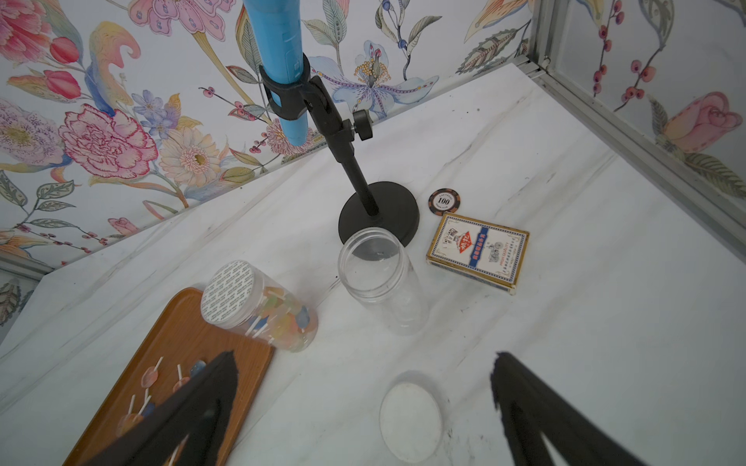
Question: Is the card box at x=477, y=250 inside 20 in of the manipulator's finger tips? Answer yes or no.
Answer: yes

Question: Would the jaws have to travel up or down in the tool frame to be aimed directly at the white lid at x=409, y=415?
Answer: down

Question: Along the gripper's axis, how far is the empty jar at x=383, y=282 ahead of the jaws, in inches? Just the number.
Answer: 3

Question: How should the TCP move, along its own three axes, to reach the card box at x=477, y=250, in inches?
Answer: right by 5, then down by 2, then forward by 7

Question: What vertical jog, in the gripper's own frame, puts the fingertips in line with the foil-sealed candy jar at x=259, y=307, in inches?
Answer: down by 3

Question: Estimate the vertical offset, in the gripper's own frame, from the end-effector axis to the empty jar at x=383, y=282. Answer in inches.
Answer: down by 1

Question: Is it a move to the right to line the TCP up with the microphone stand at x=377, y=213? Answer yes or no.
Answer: yes

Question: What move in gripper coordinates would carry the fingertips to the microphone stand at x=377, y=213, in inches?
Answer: right by 1, then down by 2, then forward by 10

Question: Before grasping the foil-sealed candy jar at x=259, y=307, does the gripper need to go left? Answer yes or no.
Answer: yes

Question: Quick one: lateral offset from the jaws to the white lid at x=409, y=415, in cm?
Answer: right by 4

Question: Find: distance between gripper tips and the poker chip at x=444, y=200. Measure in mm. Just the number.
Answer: 273

